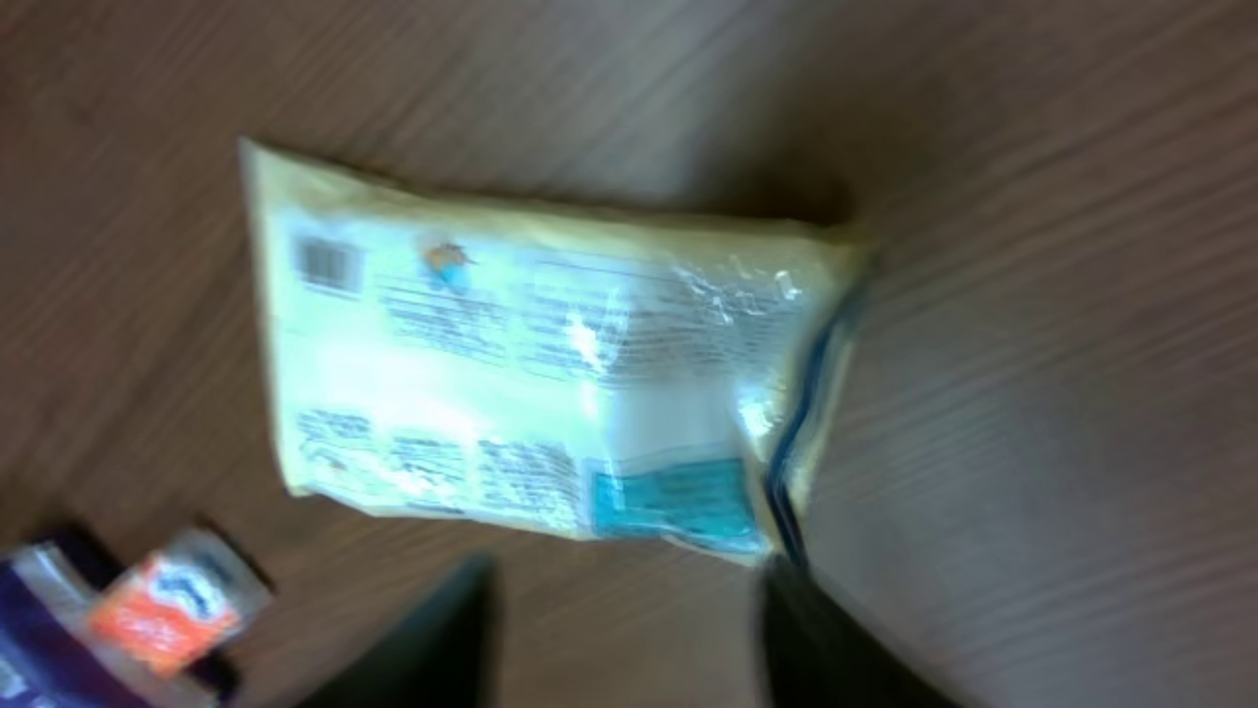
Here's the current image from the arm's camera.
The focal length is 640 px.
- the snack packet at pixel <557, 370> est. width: 11.7 centimetres
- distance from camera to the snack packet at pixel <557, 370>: 19.9 centimetres
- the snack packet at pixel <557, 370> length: 20.7 centimetres
